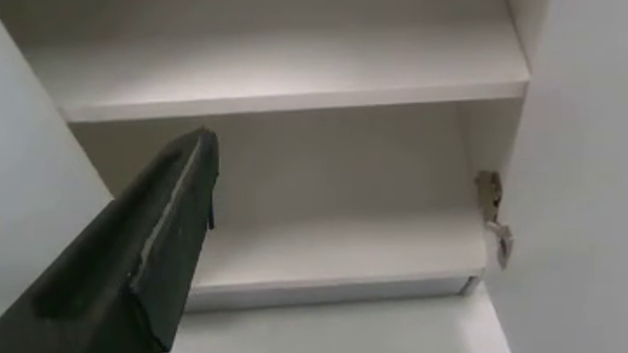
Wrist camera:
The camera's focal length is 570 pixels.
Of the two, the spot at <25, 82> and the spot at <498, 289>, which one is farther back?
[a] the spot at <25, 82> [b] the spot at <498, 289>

[b] the spot at <498, 289>

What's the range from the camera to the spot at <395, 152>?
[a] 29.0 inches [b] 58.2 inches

[a] 29.0 inches

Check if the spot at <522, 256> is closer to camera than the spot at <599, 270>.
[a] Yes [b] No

[b] No

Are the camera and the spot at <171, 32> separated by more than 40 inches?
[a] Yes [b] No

[b] No

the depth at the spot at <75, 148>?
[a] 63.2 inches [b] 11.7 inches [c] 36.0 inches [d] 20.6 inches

[d] 20.6 inches

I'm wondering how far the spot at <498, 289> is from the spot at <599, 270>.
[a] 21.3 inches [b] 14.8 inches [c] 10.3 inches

[c] 10.3 inches

